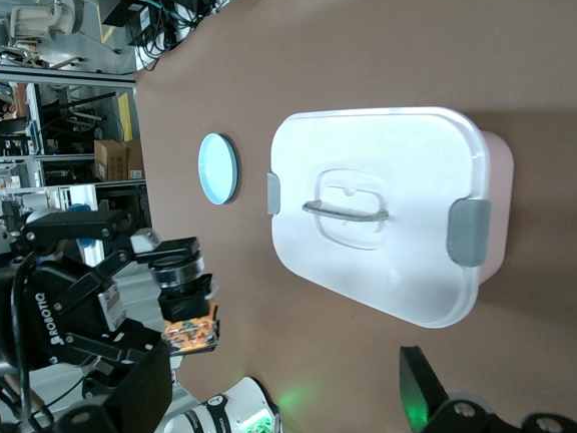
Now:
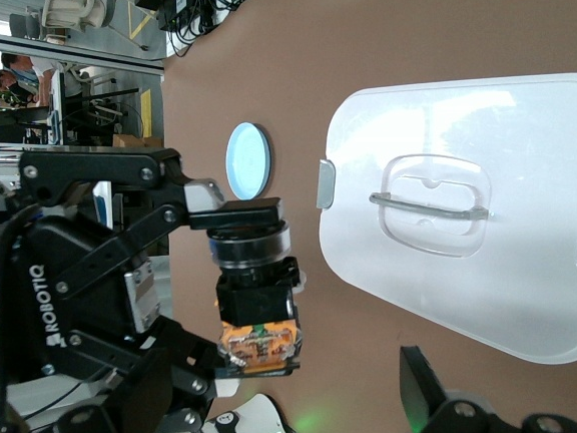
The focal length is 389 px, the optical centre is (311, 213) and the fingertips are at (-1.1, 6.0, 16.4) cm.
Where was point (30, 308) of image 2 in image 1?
[38, 321]
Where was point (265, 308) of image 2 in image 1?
[189, 309]
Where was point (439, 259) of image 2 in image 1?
[359, 252]
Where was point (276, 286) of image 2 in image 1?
[195, 295]
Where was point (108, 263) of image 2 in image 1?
[86, 289]
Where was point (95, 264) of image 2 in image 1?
[78, 290]
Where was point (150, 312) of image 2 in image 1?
[118, 317]
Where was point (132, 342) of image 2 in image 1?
[107, 337]
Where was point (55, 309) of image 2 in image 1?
[54, 320]
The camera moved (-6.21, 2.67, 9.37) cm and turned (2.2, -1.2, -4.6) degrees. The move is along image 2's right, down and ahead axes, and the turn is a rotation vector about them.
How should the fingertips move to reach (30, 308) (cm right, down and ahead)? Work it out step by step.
Same point in image 1: (38, 321)
Lens distortion: small
Without the rotation = (38, 321) rotated by (-2.2, 1.2, 4.6) degrees = (39, 314)
Parallax in x = 39 - 30 = 9 px, too small to triangulate
Depth by eye ~ 17.5 cm
Right of the camera ~ -12.8 cm
Down from the camera ~ 4.3 cm
Offset = (right, down, depth) - fingertips = (-12.8, 4.3, 17.5) - (-1.1, 6.0, 16.4) = (-11.7, -1.7, 1.1) cm
Between the fingers? no
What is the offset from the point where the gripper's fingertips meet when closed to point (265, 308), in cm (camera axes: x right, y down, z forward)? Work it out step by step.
Same point in image 1: (189, 309)
Lens distortion: small
Without the rotation = (189, 309) rotated by (-2.2, 1.2, 4.6) degrees = (189, 314)
Parallax in x = 189 - 265 = -76 px
Pixels from centre = 189 - 311 = -122 px
Depth = (focal length * move right - pixels from centre * move ahead) / parallax = (389 * (-6.21) - (-122) * 9.37) / (-76) = (-2415.69 - (-1143.14)) / (-76) = -1272.55 / (-76) = 16.7 cm
Right of the camera = (x - centre x) * depth / focal length = (265 - 311) * 16.7 / 389 = -2.0 cm
Down from the camera = (y - centre y) * depth / focal length = (308 - 213) * 16.7 / 389 = 4.1 cm
Offset = (right, down, depth) - fingertips = (-2.0, 4.1, 16.7) - (-1.1, 6.0, 16.4) = (-0.9, -1.9, 0.3) cm
Between the fingers? maybe
